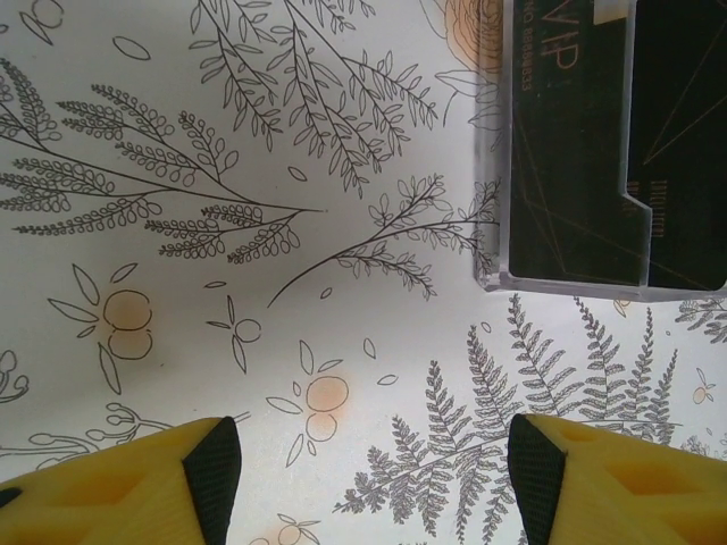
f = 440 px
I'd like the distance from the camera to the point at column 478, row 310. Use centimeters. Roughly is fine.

Close to 15 centimeters.

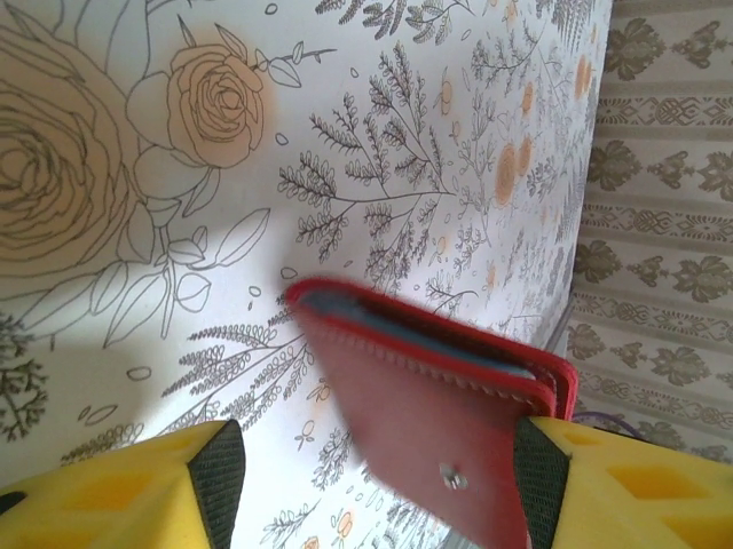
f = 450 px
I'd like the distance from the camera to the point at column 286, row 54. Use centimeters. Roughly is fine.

Close to 11 centimeters.

